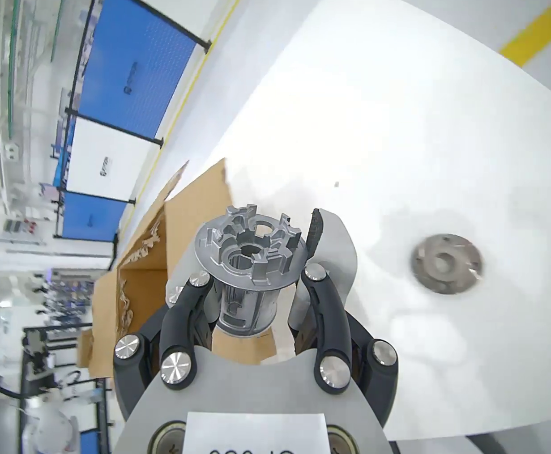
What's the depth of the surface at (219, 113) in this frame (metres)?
1.87 m.
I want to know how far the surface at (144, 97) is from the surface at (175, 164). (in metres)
0.90 m.
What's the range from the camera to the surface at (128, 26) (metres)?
1.82 m.
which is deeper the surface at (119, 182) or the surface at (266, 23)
The surface at (119, 182).
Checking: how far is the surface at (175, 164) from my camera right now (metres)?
2.49 m.
